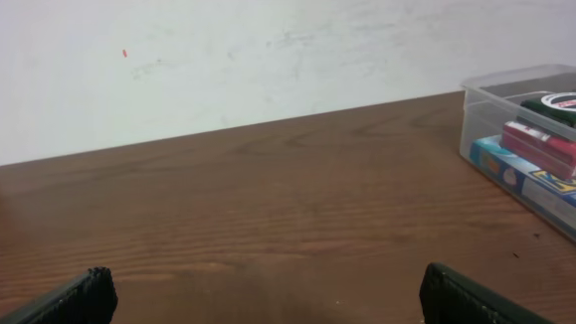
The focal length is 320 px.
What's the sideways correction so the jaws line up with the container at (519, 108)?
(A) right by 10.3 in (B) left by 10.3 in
(A)
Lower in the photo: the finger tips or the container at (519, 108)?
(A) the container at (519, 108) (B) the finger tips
(B)
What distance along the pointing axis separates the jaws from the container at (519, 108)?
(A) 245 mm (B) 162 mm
(A)
